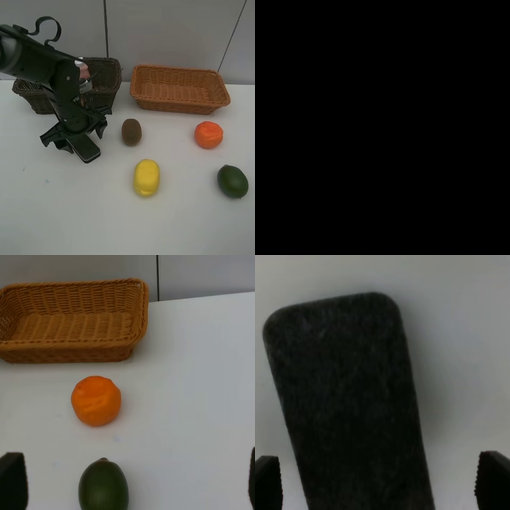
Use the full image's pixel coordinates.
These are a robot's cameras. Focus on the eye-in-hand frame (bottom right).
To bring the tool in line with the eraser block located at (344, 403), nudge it left.
